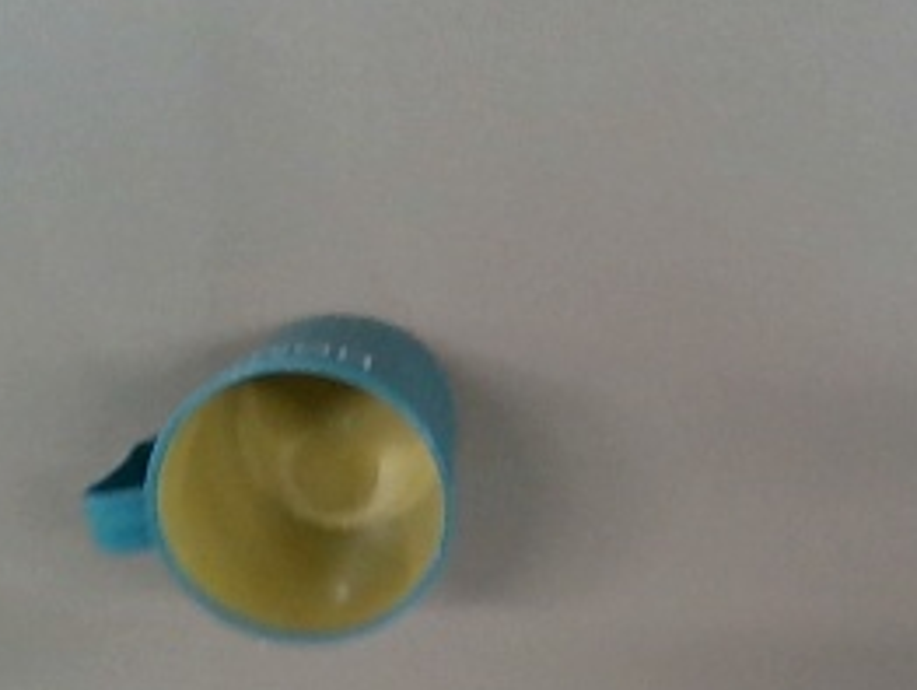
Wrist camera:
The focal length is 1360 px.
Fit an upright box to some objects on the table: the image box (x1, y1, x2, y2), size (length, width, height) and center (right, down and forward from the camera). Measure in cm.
- blue mug: [84, 315, 455, 641], [9.7, 8.4, 9.3], [-4.3, 4.1, 42.2] cm

